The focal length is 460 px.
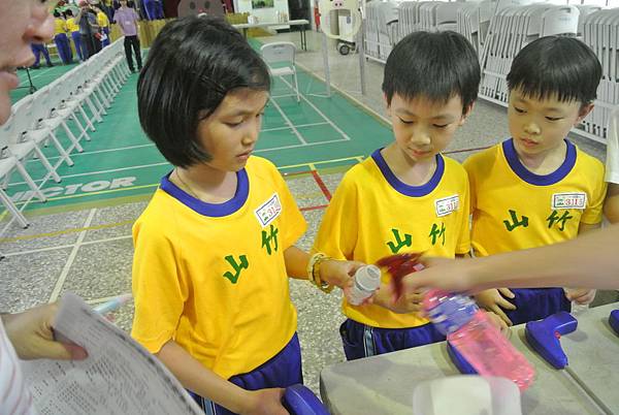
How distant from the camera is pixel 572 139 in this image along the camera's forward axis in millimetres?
4277

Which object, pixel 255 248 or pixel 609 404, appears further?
pixel 255 248

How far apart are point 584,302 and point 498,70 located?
15.7ft

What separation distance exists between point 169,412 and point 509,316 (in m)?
1.17

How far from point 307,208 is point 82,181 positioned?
2282 mm

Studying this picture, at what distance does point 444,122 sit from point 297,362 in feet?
2.32

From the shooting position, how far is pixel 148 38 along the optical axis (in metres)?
14.6

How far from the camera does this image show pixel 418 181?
3.95 ft

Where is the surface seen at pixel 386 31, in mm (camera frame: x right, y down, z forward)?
(1425, -3262, 8578)

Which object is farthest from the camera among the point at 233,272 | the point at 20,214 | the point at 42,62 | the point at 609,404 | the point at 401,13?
the point at 42,62

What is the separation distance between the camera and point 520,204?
129cm

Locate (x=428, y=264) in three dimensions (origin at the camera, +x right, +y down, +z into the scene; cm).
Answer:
(23, 11, 87)

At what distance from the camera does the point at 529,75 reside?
1.21 meters

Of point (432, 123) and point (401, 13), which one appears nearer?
point (432, 123)

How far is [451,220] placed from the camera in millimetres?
1227

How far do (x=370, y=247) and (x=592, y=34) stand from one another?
12.7ft

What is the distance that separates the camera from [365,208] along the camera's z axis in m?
1.17

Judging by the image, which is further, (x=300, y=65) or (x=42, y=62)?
(x=42, y=62)

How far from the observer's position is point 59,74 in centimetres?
1142

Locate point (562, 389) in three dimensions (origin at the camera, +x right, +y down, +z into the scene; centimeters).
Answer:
(45, 32, 82)

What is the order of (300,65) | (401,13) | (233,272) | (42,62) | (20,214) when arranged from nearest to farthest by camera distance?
(233,272), (20,214), (401,13), (300,65), (42,62)

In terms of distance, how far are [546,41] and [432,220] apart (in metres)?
0.58

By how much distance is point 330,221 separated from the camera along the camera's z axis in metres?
1.21
